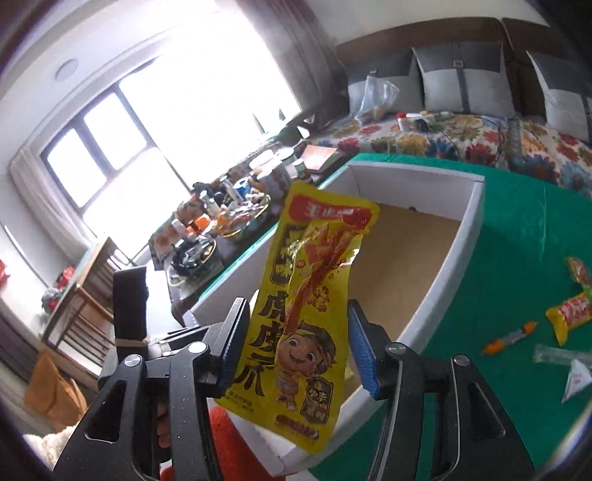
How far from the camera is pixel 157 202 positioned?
263.4cm

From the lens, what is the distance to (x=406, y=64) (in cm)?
90.6

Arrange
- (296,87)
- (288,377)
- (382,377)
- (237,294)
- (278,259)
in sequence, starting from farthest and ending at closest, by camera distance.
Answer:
1. (296,87)
2. (237,294)
3. (278,259)
4. (288,377)
5. (382,377)

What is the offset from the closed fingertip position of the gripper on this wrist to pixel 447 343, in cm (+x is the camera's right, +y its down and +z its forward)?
(20.4, 9.4, 10.2)

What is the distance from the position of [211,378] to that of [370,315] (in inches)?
11.89

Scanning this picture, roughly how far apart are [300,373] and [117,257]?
311.4 cm

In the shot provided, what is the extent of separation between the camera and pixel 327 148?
97.8cm

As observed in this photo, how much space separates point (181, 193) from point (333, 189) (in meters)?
2.829

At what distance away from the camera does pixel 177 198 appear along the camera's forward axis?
275.5cm

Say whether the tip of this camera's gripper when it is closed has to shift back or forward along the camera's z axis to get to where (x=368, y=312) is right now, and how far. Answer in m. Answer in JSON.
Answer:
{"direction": "forward", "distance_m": 0.198}

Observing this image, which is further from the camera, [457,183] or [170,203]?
[170,203]

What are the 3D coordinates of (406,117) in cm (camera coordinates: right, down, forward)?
(54.0, -60.5, 86.1)

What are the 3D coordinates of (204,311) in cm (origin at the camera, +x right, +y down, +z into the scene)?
(-15.9, 12.1, 37.9)

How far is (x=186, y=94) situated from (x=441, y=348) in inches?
122.73

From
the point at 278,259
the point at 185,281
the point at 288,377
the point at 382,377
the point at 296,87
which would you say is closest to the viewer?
the point at 382,377

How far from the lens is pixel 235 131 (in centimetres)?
262.0

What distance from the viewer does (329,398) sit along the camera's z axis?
92mm

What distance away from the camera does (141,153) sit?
227.1cm

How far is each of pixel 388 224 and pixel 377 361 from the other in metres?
0.411

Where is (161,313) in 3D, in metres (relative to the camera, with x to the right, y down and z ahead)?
(-1.168, 0.609, 1.723)

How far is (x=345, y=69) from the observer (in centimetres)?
129.7

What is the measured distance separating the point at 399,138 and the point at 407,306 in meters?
0.862

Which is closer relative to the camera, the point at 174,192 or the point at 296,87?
the point at 296,87

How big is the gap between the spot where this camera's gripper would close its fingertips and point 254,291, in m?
0.318

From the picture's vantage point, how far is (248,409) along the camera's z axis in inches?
3.69

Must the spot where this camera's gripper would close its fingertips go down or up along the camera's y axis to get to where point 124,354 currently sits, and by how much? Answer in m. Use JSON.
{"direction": "down", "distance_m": 0.044}

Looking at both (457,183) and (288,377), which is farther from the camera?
(457,183)
